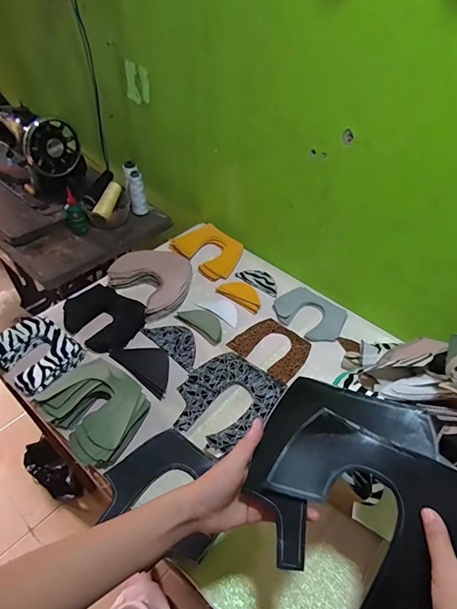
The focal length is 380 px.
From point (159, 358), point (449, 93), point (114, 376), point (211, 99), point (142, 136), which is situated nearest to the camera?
point (449, 93)

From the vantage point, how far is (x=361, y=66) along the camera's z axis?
0.615 m

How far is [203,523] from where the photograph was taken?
35.8 cm

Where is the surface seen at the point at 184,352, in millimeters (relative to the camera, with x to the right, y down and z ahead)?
(-88, 98, 758)

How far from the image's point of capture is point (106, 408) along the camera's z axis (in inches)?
24.93

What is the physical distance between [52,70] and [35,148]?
0.416 metres

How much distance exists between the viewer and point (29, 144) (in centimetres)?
93.7

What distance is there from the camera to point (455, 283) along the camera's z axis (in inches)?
26.48

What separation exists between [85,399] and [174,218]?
0.626m

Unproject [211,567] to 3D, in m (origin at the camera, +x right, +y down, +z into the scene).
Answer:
(-0.024, 0.370, 0.505)

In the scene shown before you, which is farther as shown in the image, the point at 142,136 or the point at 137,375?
the point at 142,136

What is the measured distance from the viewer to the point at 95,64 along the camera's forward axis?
40.02 inches

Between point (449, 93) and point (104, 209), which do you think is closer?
point (449, 93)

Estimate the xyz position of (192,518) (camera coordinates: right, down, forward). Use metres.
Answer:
(-0.035, 0.207, 0.352)

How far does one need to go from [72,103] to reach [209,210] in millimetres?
610

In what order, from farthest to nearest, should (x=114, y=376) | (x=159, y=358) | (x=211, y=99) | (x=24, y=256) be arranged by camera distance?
(x=24, y=256), (x=211, y=99), (x=159, y=358), (x=114, y=376)

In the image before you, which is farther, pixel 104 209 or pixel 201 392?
pixel 104 209

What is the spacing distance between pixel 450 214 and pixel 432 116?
14.9 cm

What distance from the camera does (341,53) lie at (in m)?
0.626

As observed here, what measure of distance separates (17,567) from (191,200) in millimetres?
908

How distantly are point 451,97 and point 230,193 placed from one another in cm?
49.1

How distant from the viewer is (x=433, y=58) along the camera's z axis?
551 mm

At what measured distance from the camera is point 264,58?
71.1cm
